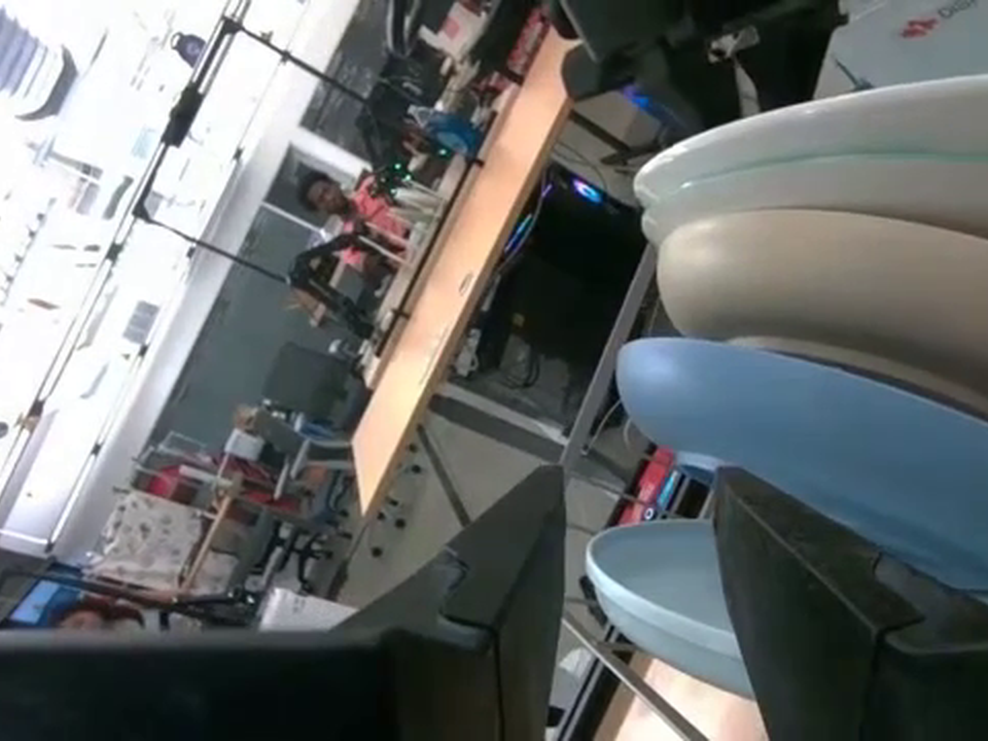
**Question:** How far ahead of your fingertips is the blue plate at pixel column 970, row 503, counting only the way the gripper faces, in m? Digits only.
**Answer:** 0.064

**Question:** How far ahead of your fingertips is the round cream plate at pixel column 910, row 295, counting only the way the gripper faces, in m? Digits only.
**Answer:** 0.096

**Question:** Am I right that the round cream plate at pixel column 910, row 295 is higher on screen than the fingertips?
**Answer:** yes

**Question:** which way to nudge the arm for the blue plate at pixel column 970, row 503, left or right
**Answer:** right

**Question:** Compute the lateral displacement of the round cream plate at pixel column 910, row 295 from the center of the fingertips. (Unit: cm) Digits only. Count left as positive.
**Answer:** -8.7

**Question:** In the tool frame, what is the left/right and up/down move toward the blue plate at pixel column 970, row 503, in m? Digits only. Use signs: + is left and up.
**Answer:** [-0.098, -0.040]

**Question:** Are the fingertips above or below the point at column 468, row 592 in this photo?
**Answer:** above

